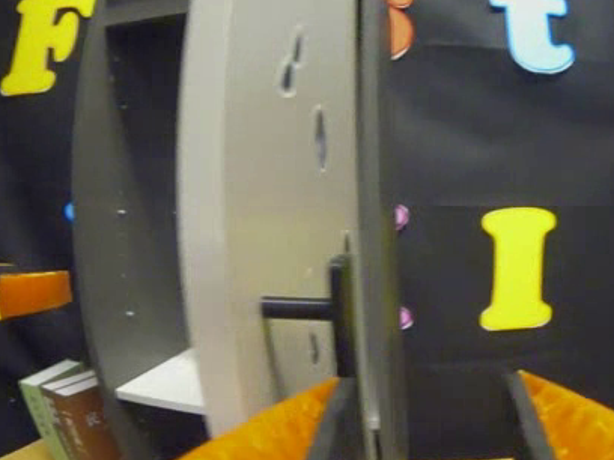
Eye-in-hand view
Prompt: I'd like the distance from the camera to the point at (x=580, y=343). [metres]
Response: Approximately 1.007 metres

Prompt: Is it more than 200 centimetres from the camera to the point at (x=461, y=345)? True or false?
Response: False

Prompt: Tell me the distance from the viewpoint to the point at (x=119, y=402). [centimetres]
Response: Approximately 60.2 centimetres

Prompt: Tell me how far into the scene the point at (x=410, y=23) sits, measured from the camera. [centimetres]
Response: Approximately 97.5 centimetres

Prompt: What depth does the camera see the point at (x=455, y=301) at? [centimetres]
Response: Approximately 102.9 centimetres

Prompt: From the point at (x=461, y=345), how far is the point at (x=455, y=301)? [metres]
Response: Approximately 0.123 metres

